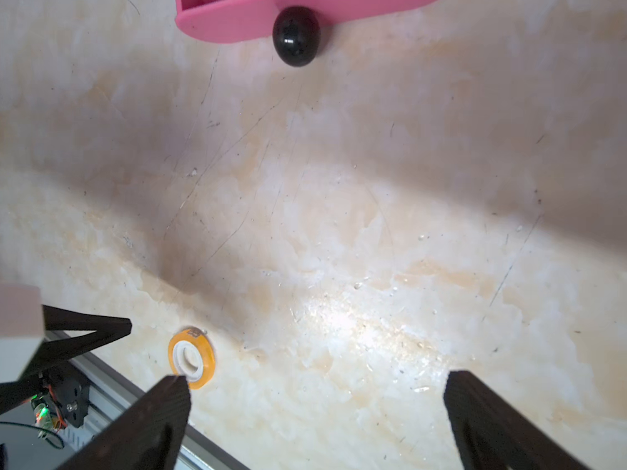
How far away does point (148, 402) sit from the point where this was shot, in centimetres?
about 8.1 cm

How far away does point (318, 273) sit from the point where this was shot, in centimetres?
about 22.1 cm

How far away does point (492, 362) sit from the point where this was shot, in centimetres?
about 17.9 cm

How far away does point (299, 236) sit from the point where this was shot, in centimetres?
about 22.4 cm

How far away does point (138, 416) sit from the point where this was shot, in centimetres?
about 7.6 cm

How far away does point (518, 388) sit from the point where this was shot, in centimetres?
about 17.5 cm

